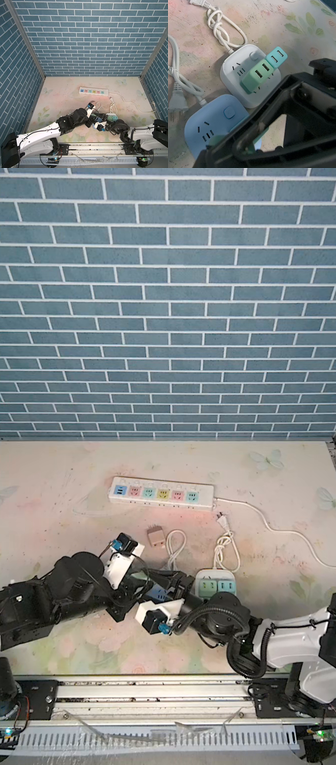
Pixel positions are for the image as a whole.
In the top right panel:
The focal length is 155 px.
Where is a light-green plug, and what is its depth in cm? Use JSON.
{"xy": [255, 75], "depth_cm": 23.0}
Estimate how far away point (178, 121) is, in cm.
24.1
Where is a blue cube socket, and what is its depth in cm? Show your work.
Location: (206, 127)
Edge pixels: (186, 143), (239, 101)
Apparent span = √((239 − 186)² + (143 − 101)²) = 68 px
Real span ≈ 9.4 cm
Distance = focal length × real span / apparent span = 155 × 9.4 / 68 = 21.4 cm
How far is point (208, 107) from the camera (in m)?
0.233
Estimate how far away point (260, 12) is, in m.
0.408
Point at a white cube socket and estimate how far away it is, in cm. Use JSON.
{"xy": [236, 68], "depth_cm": 27.6}
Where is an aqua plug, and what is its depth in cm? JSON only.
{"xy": [276, 57], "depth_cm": 25.4}
